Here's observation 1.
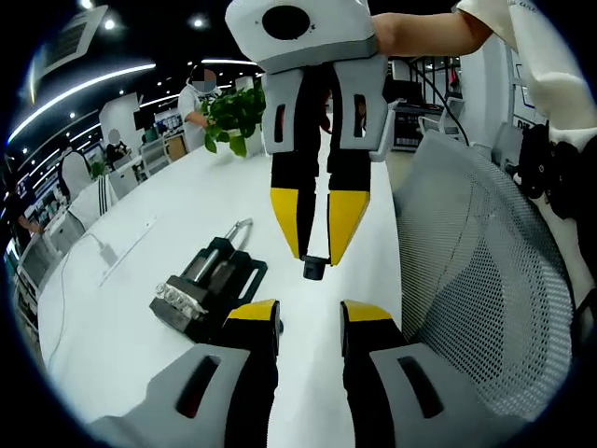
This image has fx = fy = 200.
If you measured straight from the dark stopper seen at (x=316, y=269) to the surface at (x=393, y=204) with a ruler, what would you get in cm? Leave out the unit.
30.2

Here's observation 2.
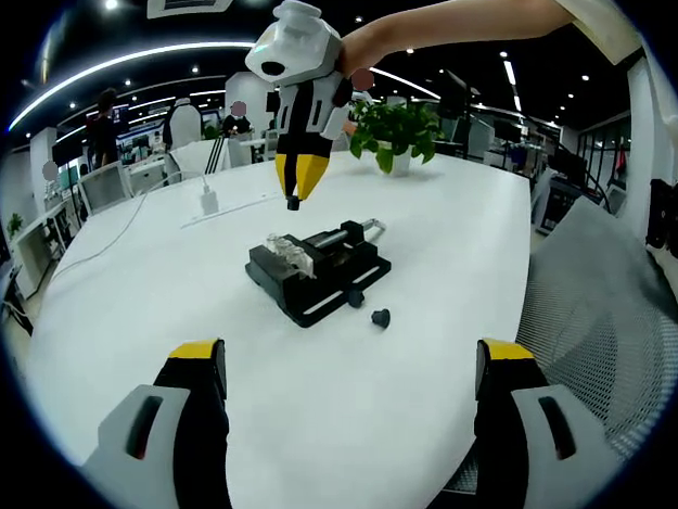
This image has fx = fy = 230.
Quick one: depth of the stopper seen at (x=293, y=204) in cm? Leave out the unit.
22.9

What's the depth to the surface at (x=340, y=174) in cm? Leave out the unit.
79.1

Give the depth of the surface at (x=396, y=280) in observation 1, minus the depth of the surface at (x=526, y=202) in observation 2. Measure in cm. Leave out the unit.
-44.0

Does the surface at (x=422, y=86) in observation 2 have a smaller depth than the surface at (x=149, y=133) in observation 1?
Nope

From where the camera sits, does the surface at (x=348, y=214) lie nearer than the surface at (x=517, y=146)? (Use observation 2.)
Yep

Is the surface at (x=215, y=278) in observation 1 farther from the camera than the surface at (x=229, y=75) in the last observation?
Nope

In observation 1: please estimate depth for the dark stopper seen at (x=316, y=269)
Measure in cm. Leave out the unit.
11.9

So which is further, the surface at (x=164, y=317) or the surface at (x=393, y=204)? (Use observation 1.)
surface at (x=393, y=204)

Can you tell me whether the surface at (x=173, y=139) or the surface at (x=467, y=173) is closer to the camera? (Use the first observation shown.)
surface at (x=467, y=173)

